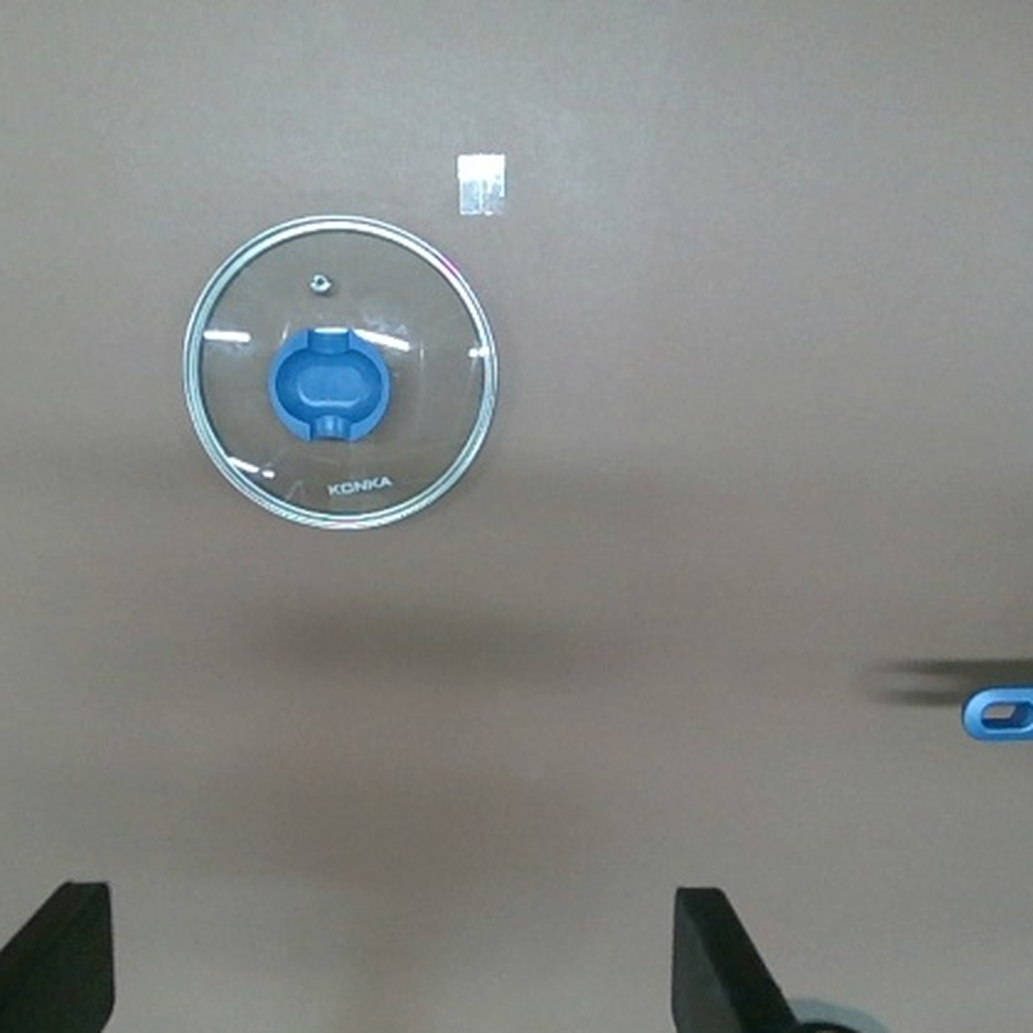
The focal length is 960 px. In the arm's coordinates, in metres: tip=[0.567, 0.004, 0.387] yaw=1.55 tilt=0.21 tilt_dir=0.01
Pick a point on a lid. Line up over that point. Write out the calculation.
Lid: pixel (340, 372)
Going straight down, the gripper lands at: (432, 454)
Error right in the image ≈ -0.044 m
Error up in the image ≈ 0.052 m
Image right, in the arm's axes = (cos(yaw), sin(yaw)) = (cos(1.55), sin(1.55)) = (0.021, 1.000)
Image up, in the arm's axes = (-sin(yaw), cos(yaw)) = (-1.000, 0.021)
Move = error right × image right + error up × image up = -0.044 × (0.021, 1.000) + 0.052 × (-1.000, 0.021) = (-0.053, -0.043) m
Target = tip + move = (0.567, 0.004) + (-0.053, -0.043) = (0.514, -0.039) m
Distance to move = √((-0.053)² + (-0.043)²) = 0.068 m
Lined up already (within 0.02 m)? 0.068 ≥ 0.02, so no
